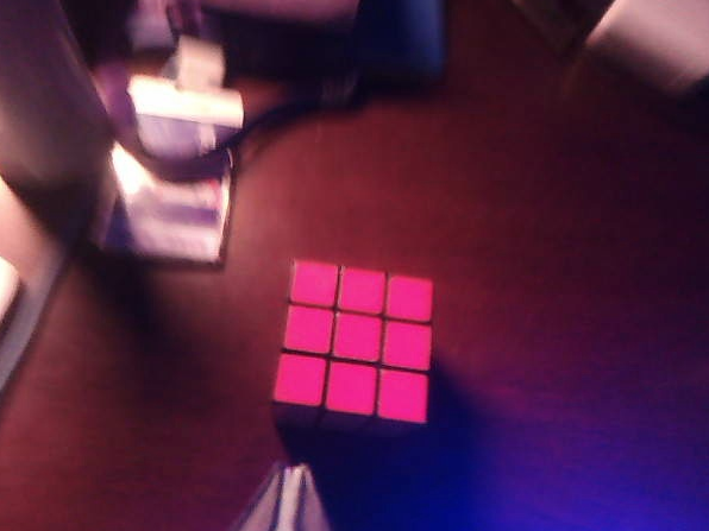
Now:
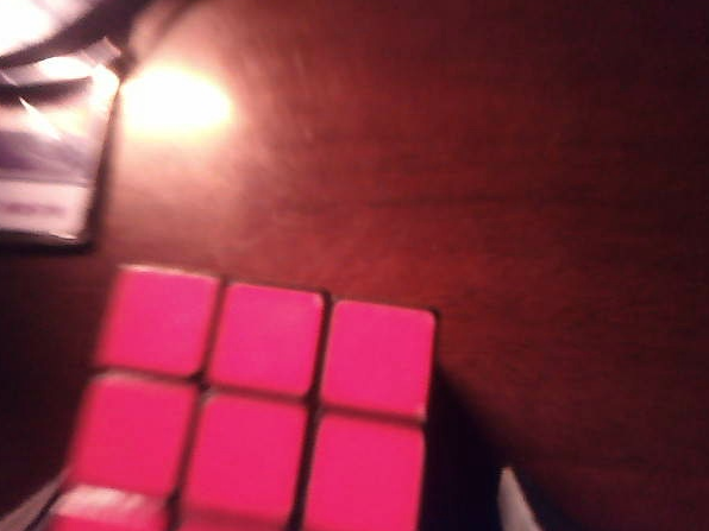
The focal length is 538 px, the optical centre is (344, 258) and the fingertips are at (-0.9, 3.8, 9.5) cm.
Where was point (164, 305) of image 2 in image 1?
[315, 278]
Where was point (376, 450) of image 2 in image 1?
[411, 334]
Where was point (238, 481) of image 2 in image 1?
[354, 343]
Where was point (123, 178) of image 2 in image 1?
[236, 234]
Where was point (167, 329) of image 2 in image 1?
[317, 288]
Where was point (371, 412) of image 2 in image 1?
[407, 320]
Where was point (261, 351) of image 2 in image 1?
[359, 296]
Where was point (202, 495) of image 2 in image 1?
[341, 352]
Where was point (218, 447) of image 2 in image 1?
[344, 330]
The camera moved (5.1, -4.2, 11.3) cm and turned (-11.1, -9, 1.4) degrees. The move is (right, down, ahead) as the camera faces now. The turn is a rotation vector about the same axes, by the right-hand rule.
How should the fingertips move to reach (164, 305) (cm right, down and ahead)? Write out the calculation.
Match in image 1: (315, 278)
Lens distortion: small
Without the rotation = (315, 278) rotated by (11.1, 9, -1.4) degrees = (399, 172)
Shift in x = 399 - 164 = 235 px
Pixels from centre = 399 - 344 = 55 px
Depth = (focal length * move right - pixels from centre * move ahead) / shift = (538 * 5.1 - 55 * 11.3) / 235 = (2743.8 - 621.5) / 235 = 2122.3 / 235 = 9.0 cm
Right of the camera = (x - centre x) * depth / focal length = (164 - 344) * 9.0 / 538 = -3.0 cm
Down from the camera = (y - centre y) * depth / focal length = (305 - 258) * 9.0 / 538 = 0.8 cm
From the fingertips = (right, down, depth) - fingertips = (-3.0, 0.8, 9.0) - (-0.9, 3.8, 9.5) = (-2.1, -3.0, -0.5) cm
Between the fingers? no
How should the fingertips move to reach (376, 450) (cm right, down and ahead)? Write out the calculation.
Match in image 1: (411, 334)
Lens distortion: small
Without the rotation = (411, 334) rotated by (11.1, 9, -1.4) degrees = (499, 227)
Shift in y = 227 - 450 = -223 px
Pixels from centre = 227 - 258 = -31 px
Depth = (focal length * move down - pixels from centre * move ahead) / shift = (538 * (-4.2) - (-31) * 11.3) / (-223) = (-2259.6 - (-350.3)) / (-223) = -1909.3 / (-223) = 8.6 cm
Right of the camera = (x - centre x) * depth / focal length = (376 - 344) * 8.6 / 538 = 0.5 cm
Down from the camera = (y - centre y) * depth / focal length = (450 - 258) * 8.6 / 538 = 3.1 cm
From the fingertips = (right, down, depth) - fingertips = (0.5, 3.1, 8.6) - (-0.9, 3.8, 9.5) = (1.4, -0.7, -0.9) cm
Between the fingers? maybe
